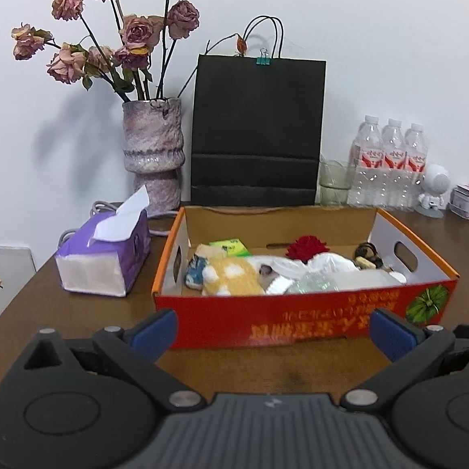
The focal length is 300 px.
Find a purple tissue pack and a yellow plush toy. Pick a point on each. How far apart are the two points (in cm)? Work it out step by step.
Purple tissue pack: pixel (90, 267), depth ~ 32.3 cm
Yellow plush toy: pixel (230, 275), depth ~ 31.5 cm
Offset in the image plane ~ 18.1 cm
Depth offset = 32.3 - 31.5 = 0.8 cm
Total distance = sqrt(offset in the image plane**2 + depth offset**2) = sqrt(18.1**2 + 0.8**2) = 18.1 cm
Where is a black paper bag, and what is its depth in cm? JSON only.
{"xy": [256, 117], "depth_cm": 54.9}
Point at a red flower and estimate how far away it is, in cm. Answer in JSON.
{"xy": [306, 246], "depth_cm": 44.1}
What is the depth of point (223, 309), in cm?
26.2
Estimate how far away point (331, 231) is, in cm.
49.9
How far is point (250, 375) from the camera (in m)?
0.262
